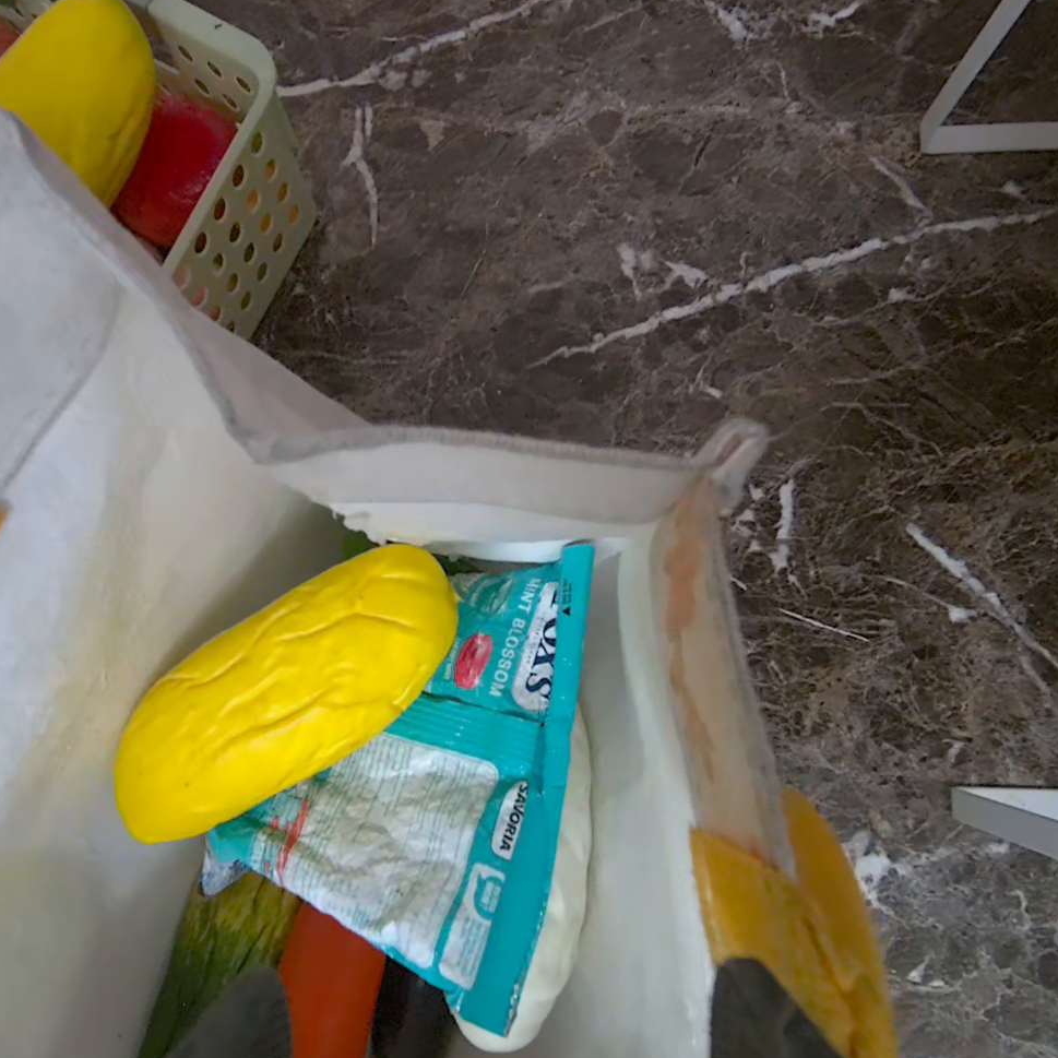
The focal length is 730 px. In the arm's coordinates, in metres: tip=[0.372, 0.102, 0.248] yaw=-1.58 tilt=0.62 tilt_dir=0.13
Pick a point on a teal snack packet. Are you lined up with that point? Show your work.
Teal snack packet: pixel (412, 840)
Spot straight below the gripper: (537, 835)
Gap right in the picture ≈ -0.038 m
Gap up in the picture ≈ -0.002 m
Picture right, in the arm's axes = (cos(yaw), sin(yaw)) = (cos(-1.58), sin(-1.58)) = (-0.009, -1.000)
Picture up, in the arm's axes = (-sin(yaw), cos(yaw)) = (1.000, -0.009)
Move = gap right × picture right + gap up × picture up = -0.038 × (-0.009, -1.000) + (-0.002) × (1.000, -0.009) = (-0.002, 0.038) m
New position = tip + move = (0.372, 0.102) + (-0.002, 0.038) = (0.370, 0.140) m
Length of the move = √((-0.002)² + 0.038²) = 0.038 m
Lined up (within 0.02 m)? 0.038 ≥ 0.02, so no
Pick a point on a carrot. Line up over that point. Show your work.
Carrot: pixel (332, 966)
Spot straight below the gripper: (537, 835)
Gap right in the picture ≈ -0.077 m
Gap up in the picture ≈ -0.052 m
Picture right, in the arm's axes = (cos(yaw), sin(yaw)) = (cos(-1.58), sin(-1.58)) = (-0.009, -1.000)
Picture up, in the arm's axes = (-sin(yaw), cos(yaw)) = (1.000, -0.009)
Move = gap right × picture right + gap up × picture up = -0.077 × (-0.009, -1.000) + (-0.052) × (1.000, -0.009) = (-0.051, 0.077) m
New position = tip + move = (0.372, 0.102) + (-0.051, 0.077) = (0.321, 0.179) m
Length of the move = √((-0.051)² + 0.077²) = 0.092 m
Lined up already (within 0.02 m)? 0.092 ≥ 0.02, so no
